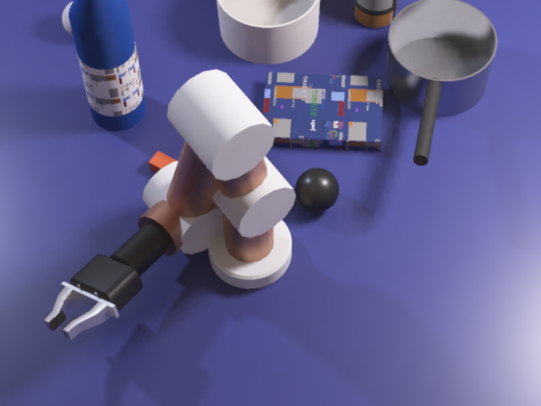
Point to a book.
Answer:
(325,111)

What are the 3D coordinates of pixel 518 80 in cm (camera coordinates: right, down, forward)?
(40.2, -19.8, 196.5)

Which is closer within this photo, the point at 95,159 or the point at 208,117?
the point at 208,117

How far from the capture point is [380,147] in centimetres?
188.5

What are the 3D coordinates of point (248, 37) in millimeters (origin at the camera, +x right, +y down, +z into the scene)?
(-35, -265, 1942)

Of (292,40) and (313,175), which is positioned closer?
(313,175)

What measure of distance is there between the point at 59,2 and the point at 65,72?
153 millimetres

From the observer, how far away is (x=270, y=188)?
1592 millimetres

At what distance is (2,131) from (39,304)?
323 millimetres

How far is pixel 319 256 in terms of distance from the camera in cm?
179.5

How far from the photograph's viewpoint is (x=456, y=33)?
6.535 ft

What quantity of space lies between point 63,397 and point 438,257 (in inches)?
22.75

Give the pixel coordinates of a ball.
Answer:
(317,189)

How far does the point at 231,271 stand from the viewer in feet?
5.719

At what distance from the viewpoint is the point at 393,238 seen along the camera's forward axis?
71.21 inches

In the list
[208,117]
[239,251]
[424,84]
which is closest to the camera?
[208,117]

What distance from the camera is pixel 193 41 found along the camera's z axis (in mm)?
2022

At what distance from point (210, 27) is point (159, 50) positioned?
0.097m

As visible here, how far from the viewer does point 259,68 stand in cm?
198.8
